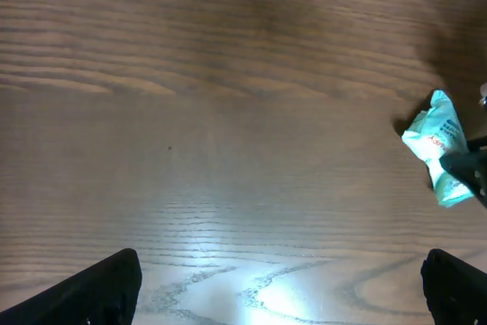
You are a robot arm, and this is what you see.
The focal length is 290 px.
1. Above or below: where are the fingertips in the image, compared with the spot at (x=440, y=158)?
Below.
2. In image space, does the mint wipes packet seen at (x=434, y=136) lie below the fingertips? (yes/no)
No.
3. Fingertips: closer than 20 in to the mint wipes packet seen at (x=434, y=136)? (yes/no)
Yes.
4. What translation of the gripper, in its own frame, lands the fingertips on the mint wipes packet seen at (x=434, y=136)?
6.6 in right / 1.6 in down / 8.8 in forward.
